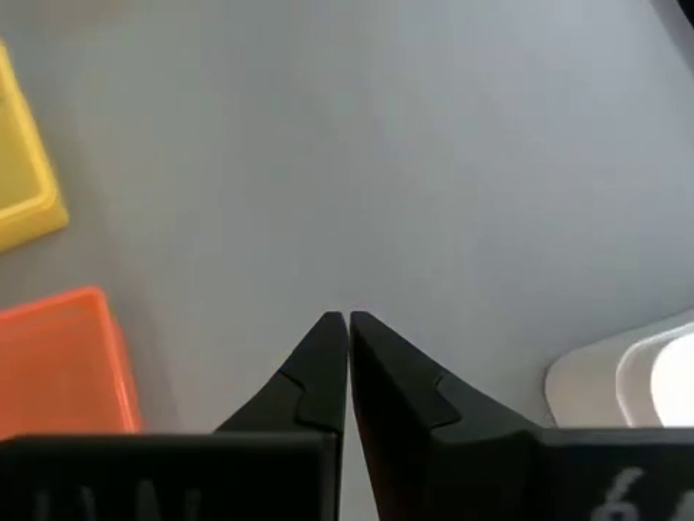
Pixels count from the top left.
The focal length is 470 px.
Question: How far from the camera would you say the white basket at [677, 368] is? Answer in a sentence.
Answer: The estimated depth of the white basket at [677, 368] from the camera is 208 millimetres.

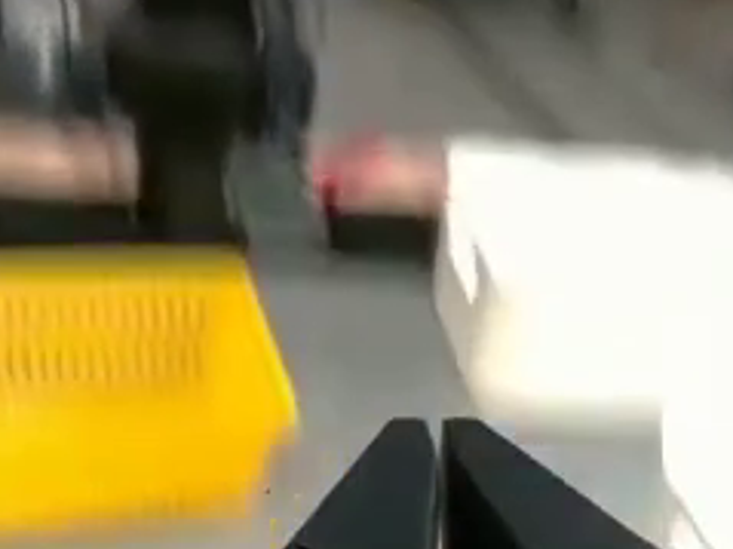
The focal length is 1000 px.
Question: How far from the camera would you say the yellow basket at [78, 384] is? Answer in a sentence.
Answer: The estimated depth of the yellow basket at [78, 384] from the camera is 448 millimetres.

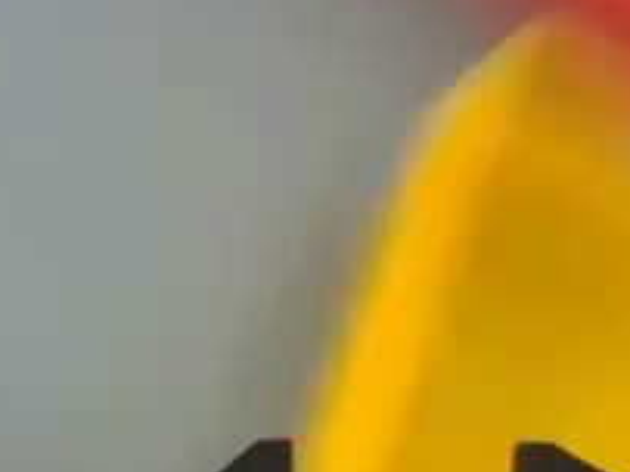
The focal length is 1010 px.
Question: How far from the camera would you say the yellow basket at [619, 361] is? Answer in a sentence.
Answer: The estimated depth of the yellow basket at [619, 361] from the camera is 272 millimetres.

